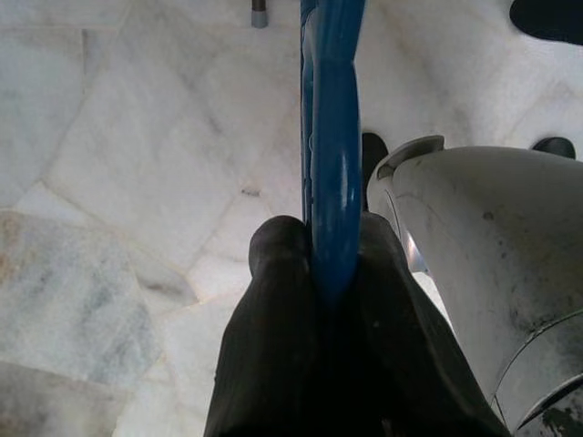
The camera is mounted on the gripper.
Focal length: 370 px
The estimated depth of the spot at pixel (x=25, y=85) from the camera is 63.2 centimeters.
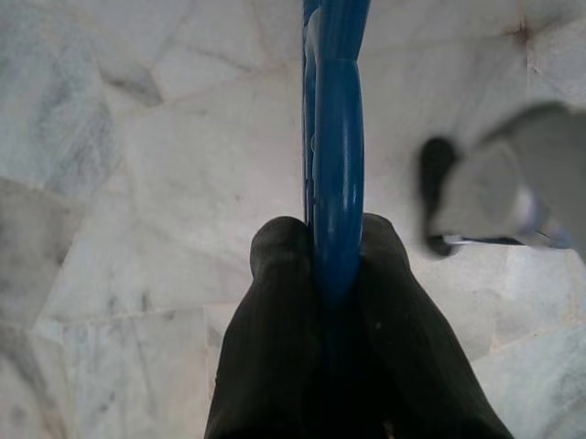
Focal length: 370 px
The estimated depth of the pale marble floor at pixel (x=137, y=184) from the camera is 67.1 centimeters.
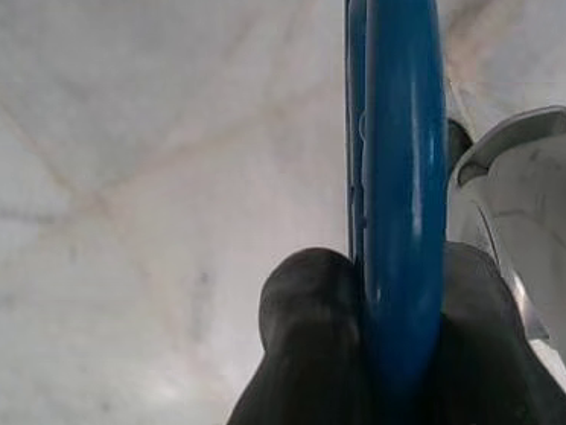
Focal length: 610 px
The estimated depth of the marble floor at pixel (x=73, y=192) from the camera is 64.2 centimeters.
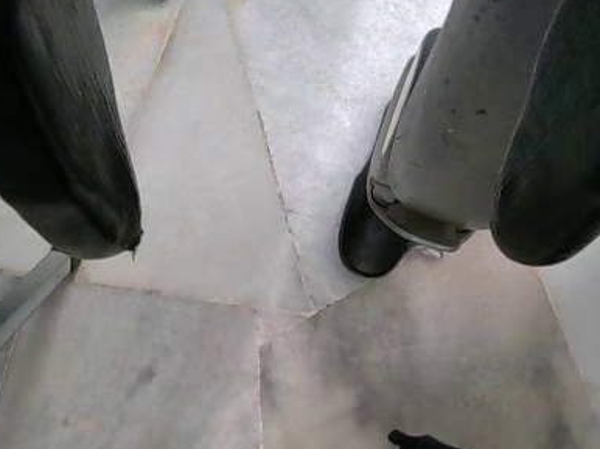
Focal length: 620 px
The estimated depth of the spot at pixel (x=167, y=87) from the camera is 63.1 centimeters.
